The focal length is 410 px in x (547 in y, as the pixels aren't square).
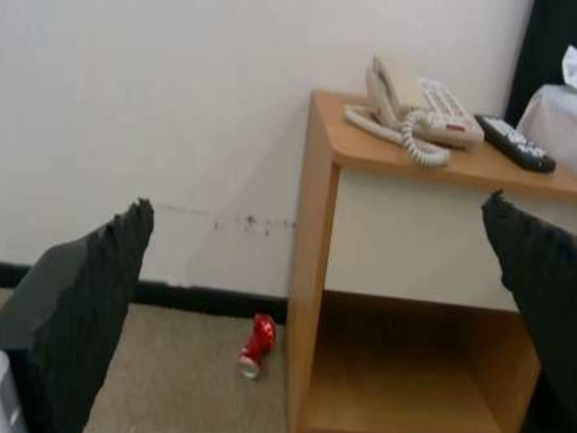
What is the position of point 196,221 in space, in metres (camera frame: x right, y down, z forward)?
(-0.211, 0.008, 0.944)

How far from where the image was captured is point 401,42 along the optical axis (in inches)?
32.88

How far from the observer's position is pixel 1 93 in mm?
838

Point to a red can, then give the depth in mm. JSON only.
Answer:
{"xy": [256, 346], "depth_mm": 920}

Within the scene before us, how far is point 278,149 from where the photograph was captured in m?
0.896

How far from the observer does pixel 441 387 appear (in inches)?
32.79

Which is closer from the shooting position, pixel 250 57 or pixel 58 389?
pixel 58 389

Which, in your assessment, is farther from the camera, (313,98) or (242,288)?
(242,288)

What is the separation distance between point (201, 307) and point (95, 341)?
950mm

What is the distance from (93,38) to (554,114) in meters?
0.894

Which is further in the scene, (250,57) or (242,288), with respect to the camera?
(242,288)

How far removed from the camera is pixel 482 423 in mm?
779

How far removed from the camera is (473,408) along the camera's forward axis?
0.802 meters

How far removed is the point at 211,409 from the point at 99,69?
22.36 inches

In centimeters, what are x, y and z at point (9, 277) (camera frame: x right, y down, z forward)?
(-66.6, 11.0, 96.5)

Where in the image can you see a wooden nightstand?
(421, 292)

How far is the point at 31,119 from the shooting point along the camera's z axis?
85.7 cm

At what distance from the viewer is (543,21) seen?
0.804 m

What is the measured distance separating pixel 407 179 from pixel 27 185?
32.29 inches
